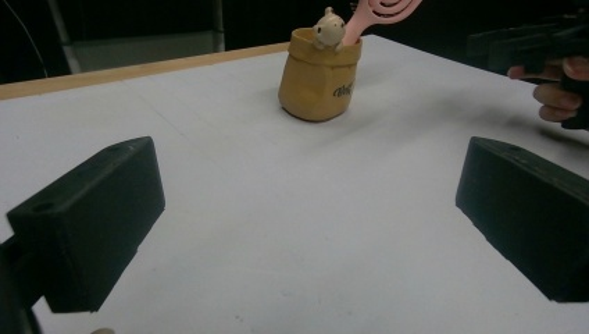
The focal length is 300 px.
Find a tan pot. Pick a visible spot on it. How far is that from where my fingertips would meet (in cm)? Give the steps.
Where the fingertips would meet: at (308, 154), depth ~ 10.8 cm
Tan pot: at (316, 89), depth ~ 29.8 cm
Forward = object depth - fingertip depth = 29.8 - 10.8 = 19.0 cm
Right of the fingertips ~ 1.6 cm
Down from the fingertips ~ -7.2 cm
Distance = sqrt(forward**2 + right**2 + down**2) = sqrt(19.0**2 + 1.6**2 + (-7.2)**2) = 20.4 cm
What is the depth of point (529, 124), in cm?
37.5
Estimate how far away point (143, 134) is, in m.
0.271
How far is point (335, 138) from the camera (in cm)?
29.9
